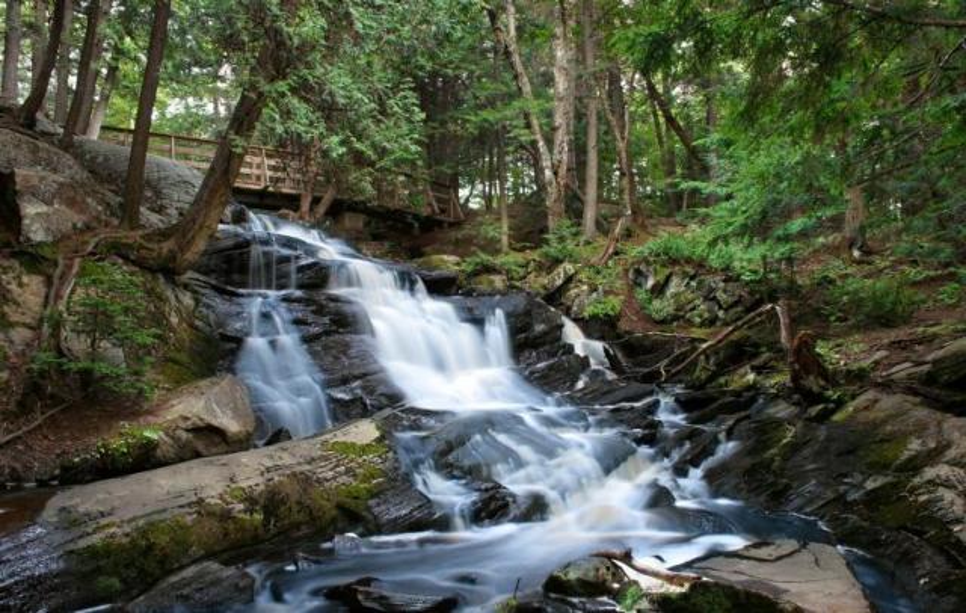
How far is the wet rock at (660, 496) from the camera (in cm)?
727.3
